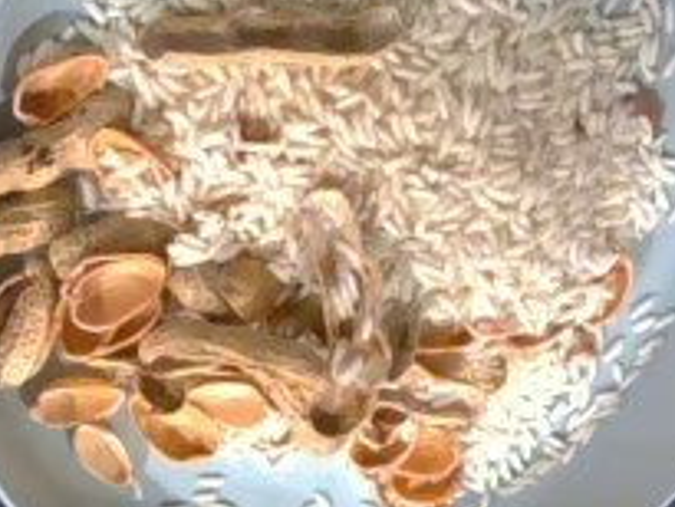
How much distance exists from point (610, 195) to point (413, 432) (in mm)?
65

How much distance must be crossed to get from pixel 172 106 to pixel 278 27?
0.024 meters

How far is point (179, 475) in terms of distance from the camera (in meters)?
0.231

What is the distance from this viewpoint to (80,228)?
0.670 feet

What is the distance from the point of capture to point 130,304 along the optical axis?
204 mm

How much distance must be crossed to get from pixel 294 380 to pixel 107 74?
68 mm

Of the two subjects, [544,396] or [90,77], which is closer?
[90,77]

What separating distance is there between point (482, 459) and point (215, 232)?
9.6 centimetres

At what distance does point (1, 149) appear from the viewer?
0.191 metres

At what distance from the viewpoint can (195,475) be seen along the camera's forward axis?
0.765ft

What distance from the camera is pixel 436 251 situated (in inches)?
8.43

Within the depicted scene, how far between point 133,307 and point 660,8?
12.2cm

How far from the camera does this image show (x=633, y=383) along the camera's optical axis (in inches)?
10.41

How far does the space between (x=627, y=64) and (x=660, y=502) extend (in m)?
0.100

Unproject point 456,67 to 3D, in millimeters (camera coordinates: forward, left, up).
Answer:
(216, -22, 35)

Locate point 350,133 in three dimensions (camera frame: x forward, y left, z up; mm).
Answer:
(208, -2, 22)

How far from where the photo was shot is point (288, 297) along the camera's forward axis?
8.19 inches

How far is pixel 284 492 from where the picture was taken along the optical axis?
243 mm

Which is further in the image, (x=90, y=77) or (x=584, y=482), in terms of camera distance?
(x=584, y=482)

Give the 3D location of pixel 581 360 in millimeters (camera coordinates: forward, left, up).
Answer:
(256, -55, -25)
